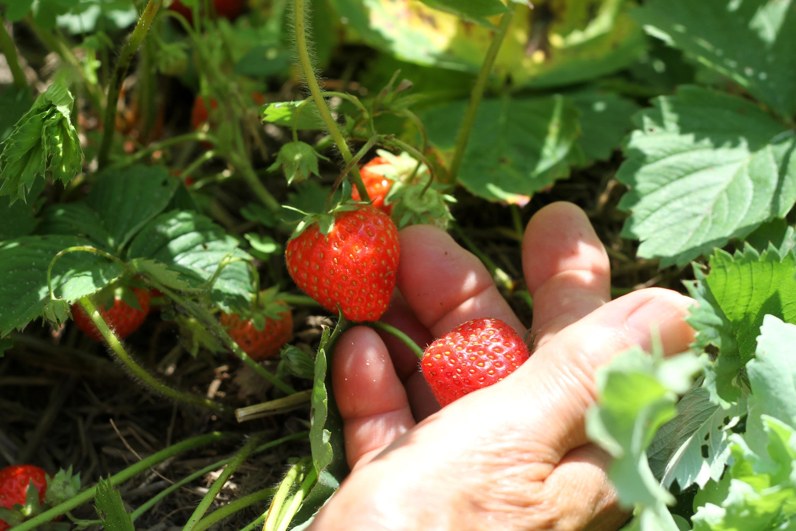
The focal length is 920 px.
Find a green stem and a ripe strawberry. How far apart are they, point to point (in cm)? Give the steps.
Green stem: at (477, 96), depth ≈ 26.7 cm
Ripe strawberry: at (348, 263), depth ≈ 22.5 cm
Gap in the image plane ≈ 6.0 cm
Depth gap = 26.7 - 22.5 = 4.2 cm
Straight-line distance = √(gap in the image plane² + depth gap²) = √(6.0² + 4.2²) = 7.3 cm
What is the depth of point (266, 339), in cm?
26.5
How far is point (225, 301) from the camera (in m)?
0.243
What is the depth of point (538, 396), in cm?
20.0
